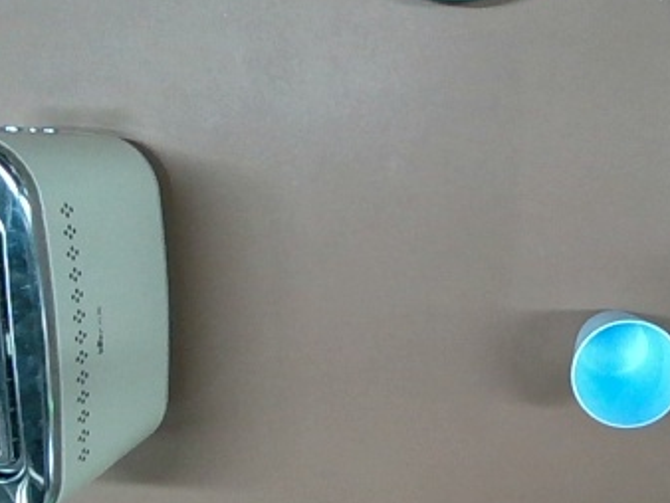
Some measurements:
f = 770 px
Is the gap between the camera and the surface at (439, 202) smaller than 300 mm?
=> no
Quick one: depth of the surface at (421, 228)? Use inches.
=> Roughly 23.6 in.
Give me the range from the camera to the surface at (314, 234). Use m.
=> I'd say 0.620 m.
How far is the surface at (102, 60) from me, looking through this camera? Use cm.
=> About 64.0 cm.
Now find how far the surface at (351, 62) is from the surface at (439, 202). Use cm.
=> I get 12.4 cm.
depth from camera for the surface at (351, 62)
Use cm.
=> 59.6 cm or so.
